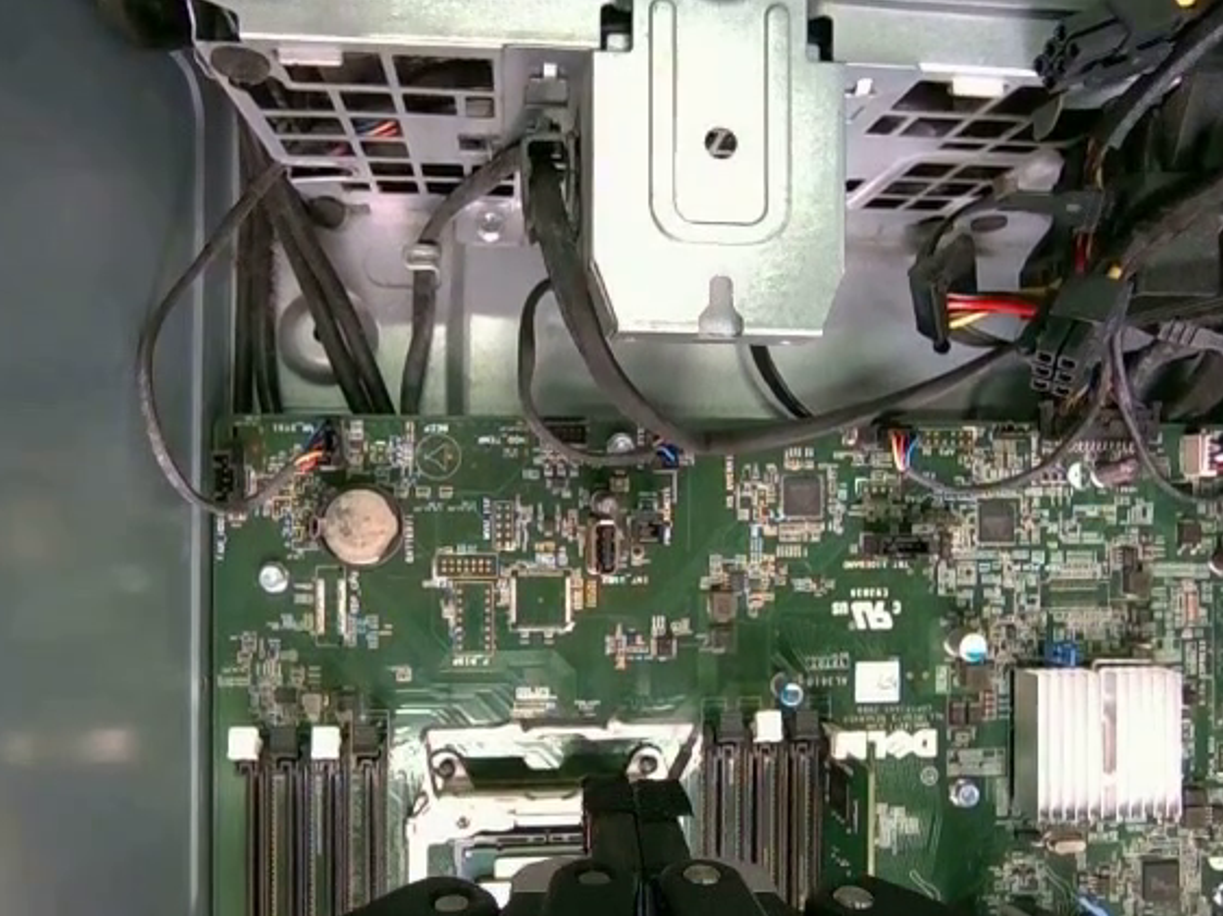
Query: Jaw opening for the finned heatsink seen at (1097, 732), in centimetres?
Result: 4.8 centimetres.
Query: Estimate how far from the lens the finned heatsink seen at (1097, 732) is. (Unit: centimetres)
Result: 24.1 centimetres.
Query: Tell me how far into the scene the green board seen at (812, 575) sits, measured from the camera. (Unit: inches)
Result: 9.6 inches.
